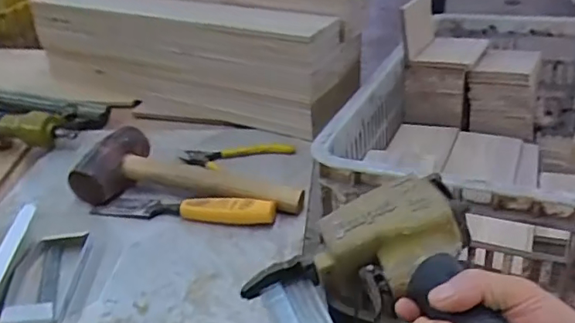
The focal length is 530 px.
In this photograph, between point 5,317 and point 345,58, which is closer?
point 5,317

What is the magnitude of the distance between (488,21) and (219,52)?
495 millimetres

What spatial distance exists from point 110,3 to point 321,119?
1.476 feet

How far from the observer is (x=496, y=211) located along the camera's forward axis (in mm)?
489

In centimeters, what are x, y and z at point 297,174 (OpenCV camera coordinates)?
(1.3, 1.7, 72.7)

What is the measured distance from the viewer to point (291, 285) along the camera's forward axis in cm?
38.4

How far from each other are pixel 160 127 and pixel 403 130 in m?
0.389

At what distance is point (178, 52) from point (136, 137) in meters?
0.187

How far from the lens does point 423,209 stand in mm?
372

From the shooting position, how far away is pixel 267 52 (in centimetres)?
72.7

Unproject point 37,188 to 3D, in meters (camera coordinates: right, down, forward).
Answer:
(-0.337, 0.036, 0.721)

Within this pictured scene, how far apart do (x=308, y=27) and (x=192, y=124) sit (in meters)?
0.236

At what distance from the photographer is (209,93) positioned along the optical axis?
0.824 metres

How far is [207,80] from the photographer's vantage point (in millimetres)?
815

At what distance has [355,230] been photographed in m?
0.374

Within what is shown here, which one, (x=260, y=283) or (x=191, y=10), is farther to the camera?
(x=191, y=10)

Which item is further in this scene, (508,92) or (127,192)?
(508,92)

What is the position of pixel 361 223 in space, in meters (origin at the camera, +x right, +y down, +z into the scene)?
(0.052, 0.044, 0.377)

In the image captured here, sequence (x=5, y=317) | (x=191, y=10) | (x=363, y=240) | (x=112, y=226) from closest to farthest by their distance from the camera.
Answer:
1. (x=363, y=240)
2. (x=5, y=317)
3. (x=112, y=226)
4. (x=191, y=10)

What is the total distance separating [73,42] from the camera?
92.2 cm

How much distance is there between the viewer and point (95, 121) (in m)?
0.853

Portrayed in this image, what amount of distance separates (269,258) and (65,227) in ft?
0.828

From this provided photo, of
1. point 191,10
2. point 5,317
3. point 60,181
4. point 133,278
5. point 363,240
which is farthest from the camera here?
point 191,10
